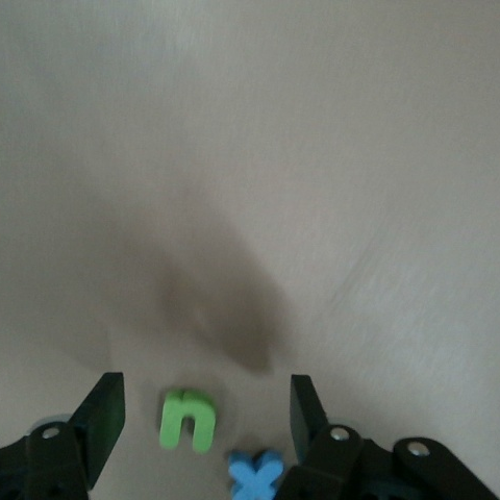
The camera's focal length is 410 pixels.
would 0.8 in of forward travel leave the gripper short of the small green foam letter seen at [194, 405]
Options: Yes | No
No

